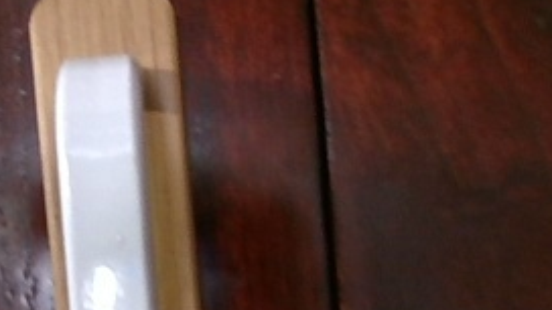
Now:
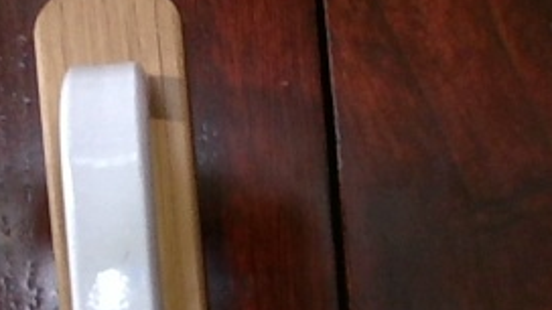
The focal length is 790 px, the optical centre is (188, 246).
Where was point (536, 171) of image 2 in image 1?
[523, 162]
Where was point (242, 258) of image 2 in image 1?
[235, 248]
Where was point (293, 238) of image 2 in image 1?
[284, 228]
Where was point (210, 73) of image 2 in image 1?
[203, 67]
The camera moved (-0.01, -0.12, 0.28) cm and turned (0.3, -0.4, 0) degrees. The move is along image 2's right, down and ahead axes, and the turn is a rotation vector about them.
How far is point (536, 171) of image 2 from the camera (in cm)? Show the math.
Same point in image 1: (523, 162)
Lens distortion: small
Without the rotation = (523, 162) rotated by (-0.3, 0.4, 0) degrees = (529, 166)
Shift in x = 529 - 536 = -7 px, too small to triangulate
Depth by eye ~ 15.5 cm
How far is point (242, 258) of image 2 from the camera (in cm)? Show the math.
Same point in image 1: (235, 248)
Lens distortion: small
Without the rotation = (235, 248) rotated by (-0.3, 0.4, 0) degrees = (241, 252)
Shift in y = 252 - 258 = -6 px, too small to triangulate
Depth by eye ~ 15.8 cm
